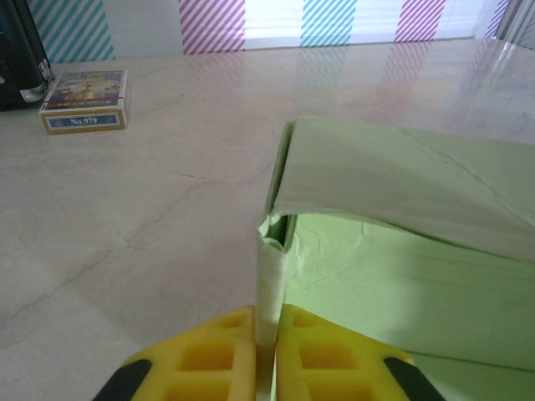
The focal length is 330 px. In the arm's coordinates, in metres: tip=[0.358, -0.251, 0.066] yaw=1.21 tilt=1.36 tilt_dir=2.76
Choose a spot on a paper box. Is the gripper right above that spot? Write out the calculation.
Paper box: pixel (401, 180)
Going straight down, the gripper lands at: (265, 325)
Gap right in the image ~ 0.023 m
Gap up in the image ~ 0.001 m
Image right, in the arm's axes = (cos(yaw), sin(yaw)) = (cos(1.21), sin(1.21)) = (0.353, 0.936)
Image up, in the arm's axes = (-sin(yaw), cos(yaw)) = (-0.936, 0.353)
Move = gap right * image right + gap up * image up = 0.023 * (0.353, 0.936) + 0.001 * (-0.936, 0.353) = (0.007, 0.022) m
New position = tip + move = (0.358, -0.251) + (0.007, 0.022) = (0.365, -0.229) m
Length of the move = sqrt(0.007**2 + 0.022**2) = 0.023 m
Lined up (within 0.02 m)? 0.023 >= 0.02, so no
